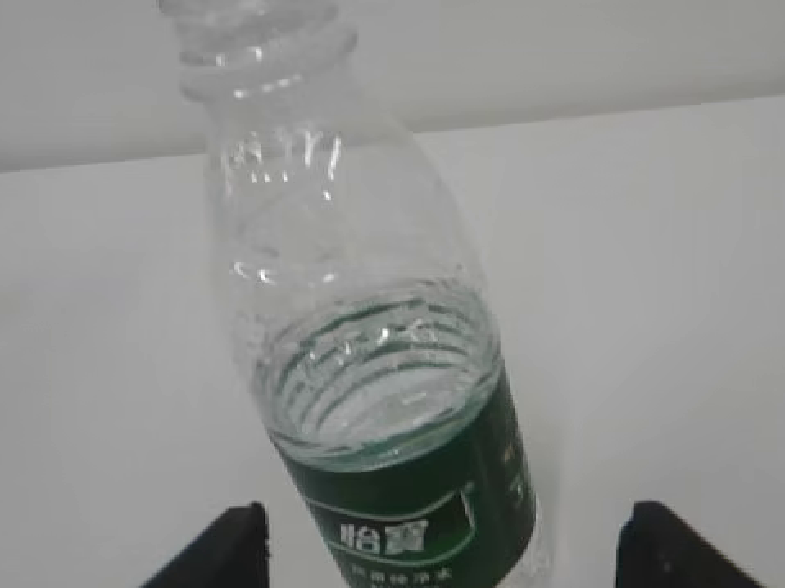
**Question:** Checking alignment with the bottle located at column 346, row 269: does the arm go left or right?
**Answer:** left

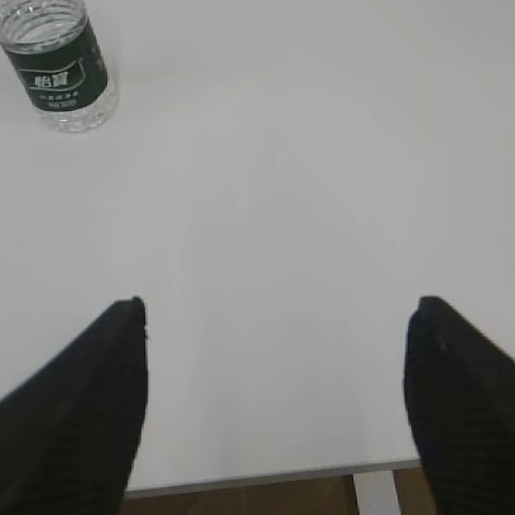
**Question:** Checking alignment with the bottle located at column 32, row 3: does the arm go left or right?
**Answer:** left

